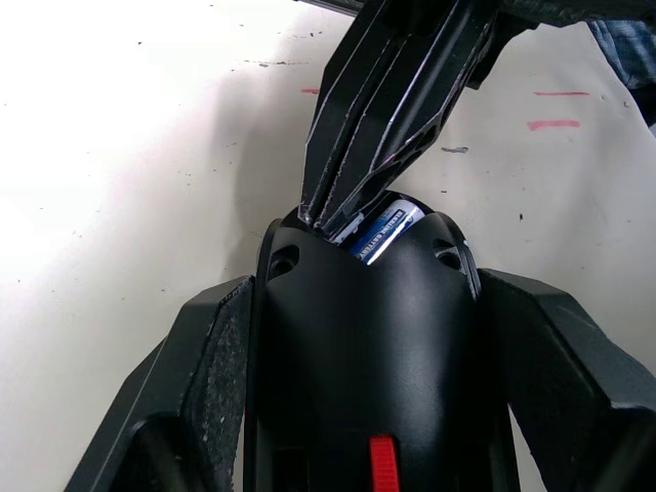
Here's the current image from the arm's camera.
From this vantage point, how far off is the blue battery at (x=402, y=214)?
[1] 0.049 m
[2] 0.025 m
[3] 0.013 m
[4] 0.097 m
[4] 0.097 m
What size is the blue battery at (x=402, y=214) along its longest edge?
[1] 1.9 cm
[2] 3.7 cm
[1] 1.9 cm
